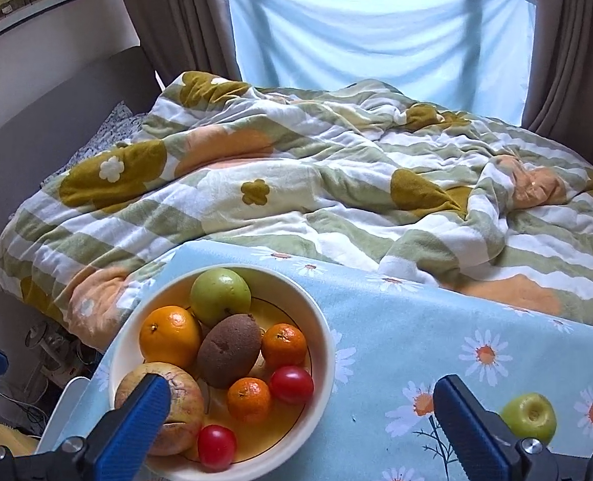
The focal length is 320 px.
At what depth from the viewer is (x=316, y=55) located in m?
1.267

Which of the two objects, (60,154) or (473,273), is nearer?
(473,273)

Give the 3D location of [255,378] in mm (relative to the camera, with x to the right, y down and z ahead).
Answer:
(-35, 114, 241)

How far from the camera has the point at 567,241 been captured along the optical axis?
534 millimetres

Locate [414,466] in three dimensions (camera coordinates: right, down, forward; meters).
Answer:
(0.090, 0.165, 0.178)

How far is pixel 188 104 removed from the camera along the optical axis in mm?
940

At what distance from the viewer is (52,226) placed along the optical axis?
682 millimetres

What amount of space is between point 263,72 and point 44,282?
1.313 m

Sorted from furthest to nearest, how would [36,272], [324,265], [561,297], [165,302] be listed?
[36,272], [561,297], [324,265], [165,302]

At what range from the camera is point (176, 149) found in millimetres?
774

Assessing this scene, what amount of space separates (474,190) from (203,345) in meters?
0.617

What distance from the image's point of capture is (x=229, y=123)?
0.799 meters

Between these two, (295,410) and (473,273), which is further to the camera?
(473,273)

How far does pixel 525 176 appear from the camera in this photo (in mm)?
642

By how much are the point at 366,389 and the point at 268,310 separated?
115 millimetres

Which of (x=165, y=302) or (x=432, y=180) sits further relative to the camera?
(x=432, y=180)

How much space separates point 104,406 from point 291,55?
1501 mm

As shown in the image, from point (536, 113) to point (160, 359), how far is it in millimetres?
1456

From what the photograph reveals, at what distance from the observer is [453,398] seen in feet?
0.283

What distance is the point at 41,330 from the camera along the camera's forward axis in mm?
871

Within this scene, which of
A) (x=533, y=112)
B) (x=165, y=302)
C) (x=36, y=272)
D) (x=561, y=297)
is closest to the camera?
(x=165, y=302)

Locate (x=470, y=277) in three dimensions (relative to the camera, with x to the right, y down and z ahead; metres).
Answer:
(0.305, 0.056, 0.487)

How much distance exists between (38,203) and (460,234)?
1043mm
